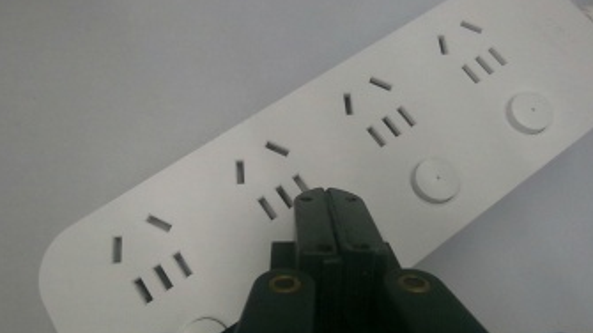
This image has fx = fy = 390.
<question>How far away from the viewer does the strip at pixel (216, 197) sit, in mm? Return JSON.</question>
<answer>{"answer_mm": 117}</answer>
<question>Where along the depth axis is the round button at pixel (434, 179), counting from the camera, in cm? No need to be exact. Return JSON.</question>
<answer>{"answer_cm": 12}</answer>
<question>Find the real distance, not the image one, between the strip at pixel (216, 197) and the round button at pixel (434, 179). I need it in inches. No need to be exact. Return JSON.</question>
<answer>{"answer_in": 3}</answer>
